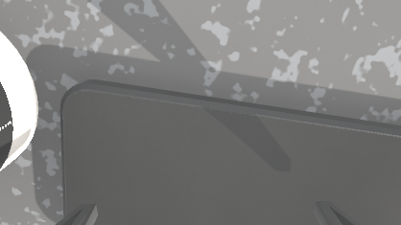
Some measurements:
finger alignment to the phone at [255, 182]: 1.7 cm to the right, 0.4 cm up.
